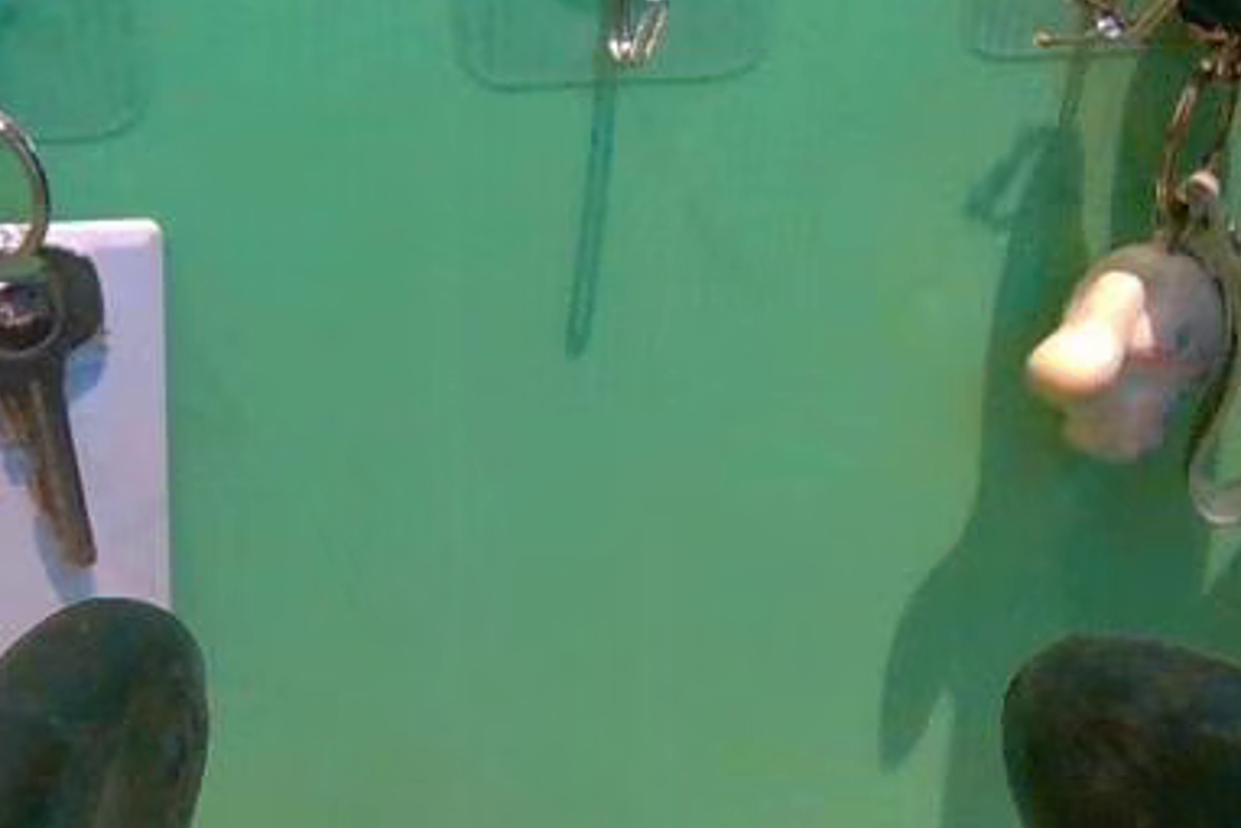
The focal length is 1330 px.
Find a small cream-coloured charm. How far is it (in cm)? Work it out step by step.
Position in the image: (1138, 342)
Opposite edges: (1066, 436), (1197, 262)
Apparent size = sqrt((1197 - 1066)^2 + (436 - 262)^2) = 218 px
Physical size ≈ 3.9 cm
Depth = focal length * physical size / apparent size = 1330 * 3.9 / 218 = 23.8 cm
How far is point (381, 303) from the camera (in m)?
0.228
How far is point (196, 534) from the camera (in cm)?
24.0
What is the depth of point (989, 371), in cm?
26.7
